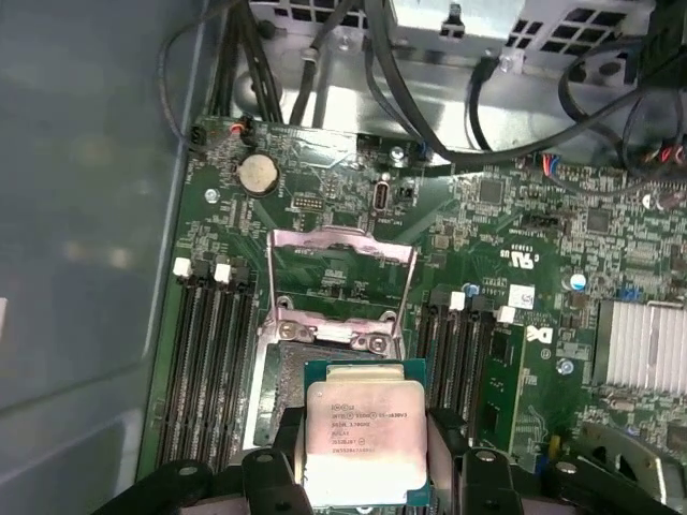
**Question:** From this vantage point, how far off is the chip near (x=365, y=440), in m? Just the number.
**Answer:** 0.152

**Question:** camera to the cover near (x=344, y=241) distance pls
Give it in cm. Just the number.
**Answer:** 22.4

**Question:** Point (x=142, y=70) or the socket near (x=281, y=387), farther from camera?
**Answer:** socket near (x=281, y=387)

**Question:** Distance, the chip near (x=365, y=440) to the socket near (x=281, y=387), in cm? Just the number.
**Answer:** 7.5

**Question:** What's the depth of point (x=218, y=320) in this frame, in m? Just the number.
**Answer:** 0.220

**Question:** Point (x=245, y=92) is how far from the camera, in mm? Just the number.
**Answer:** 246

